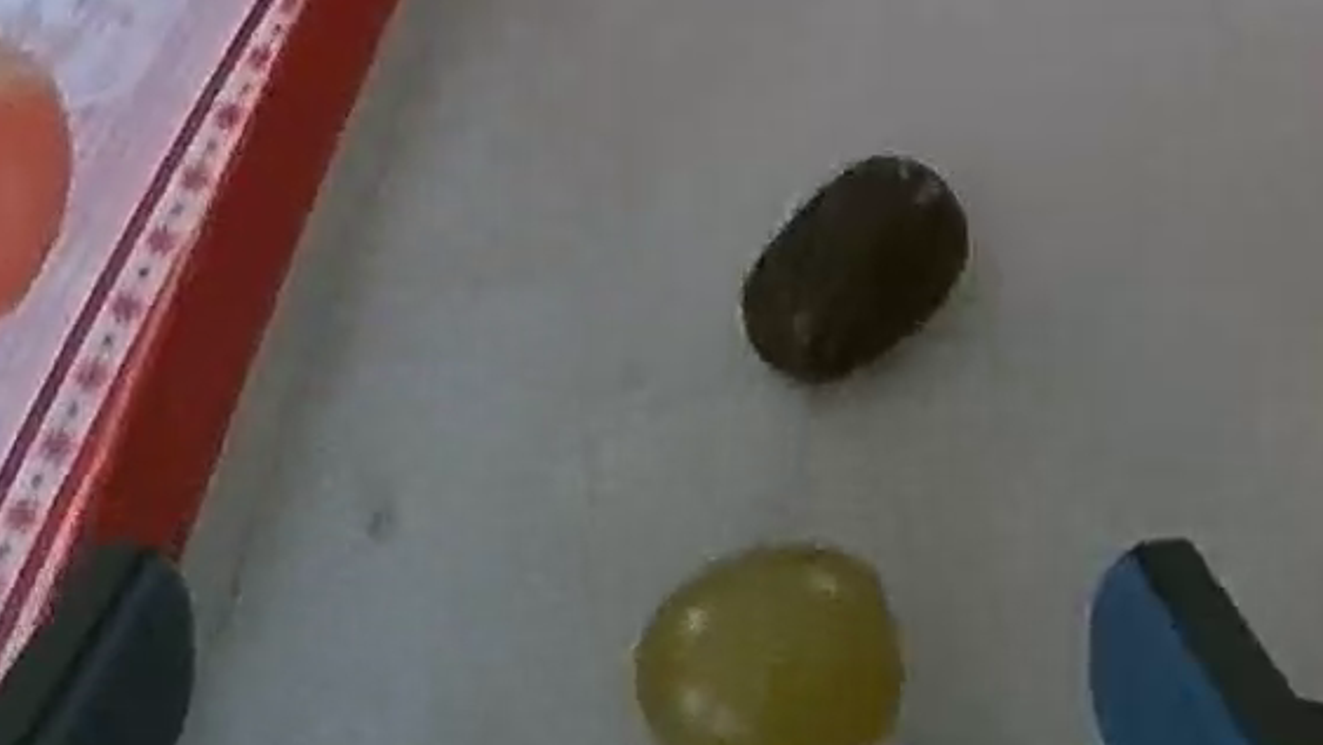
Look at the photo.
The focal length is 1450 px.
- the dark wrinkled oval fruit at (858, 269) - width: 0.018 m
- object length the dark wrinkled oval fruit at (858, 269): 0.027 m
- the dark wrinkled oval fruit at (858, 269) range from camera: 0.151 m
